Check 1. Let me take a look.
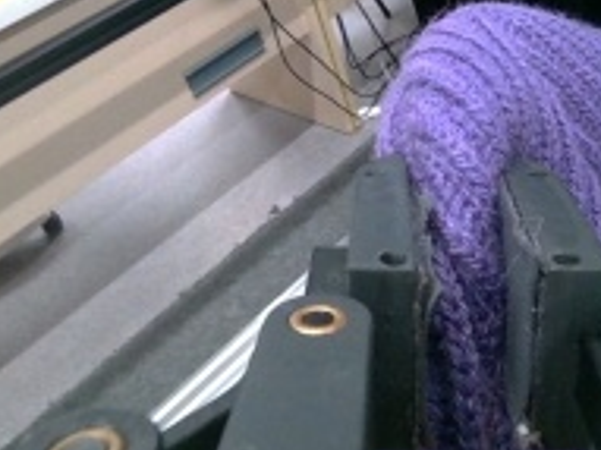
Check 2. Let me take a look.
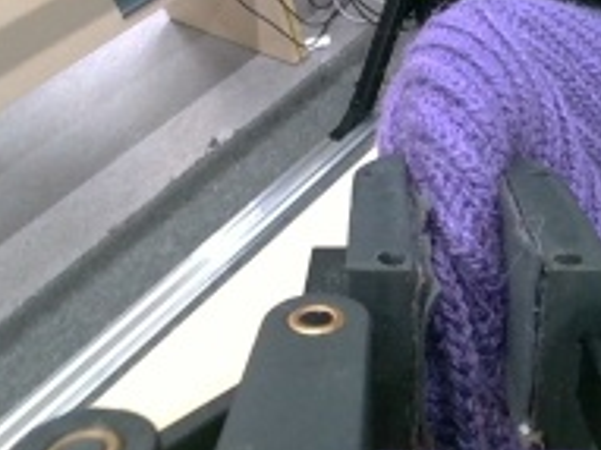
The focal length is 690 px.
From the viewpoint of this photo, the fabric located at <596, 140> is 0.12 m away.
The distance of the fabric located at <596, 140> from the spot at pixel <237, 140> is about 1.48 m.
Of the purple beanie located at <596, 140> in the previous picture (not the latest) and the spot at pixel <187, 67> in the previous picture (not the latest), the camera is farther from the spot at pixel <187, 67> in the previous picture (not the latest).
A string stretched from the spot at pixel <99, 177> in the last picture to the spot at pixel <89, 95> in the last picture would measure 0.36 m.
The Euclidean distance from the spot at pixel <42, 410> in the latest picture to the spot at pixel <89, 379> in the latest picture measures 0.09 m.
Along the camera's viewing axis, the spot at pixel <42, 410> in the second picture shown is 1.22 m out.
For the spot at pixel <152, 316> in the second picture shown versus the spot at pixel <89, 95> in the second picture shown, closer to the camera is the spot at pixel <152, 316> in the second picture shown.
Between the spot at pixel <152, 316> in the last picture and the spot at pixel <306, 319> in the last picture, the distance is 1.25 m.
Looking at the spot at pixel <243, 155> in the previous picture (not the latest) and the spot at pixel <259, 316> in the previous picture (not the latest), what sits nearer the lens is the spot at pixel <259, 316> in the previous picture (not the latest).
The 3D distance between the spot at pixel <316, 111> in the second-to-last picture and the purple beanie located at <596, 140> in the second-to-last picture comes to 1.80 m.
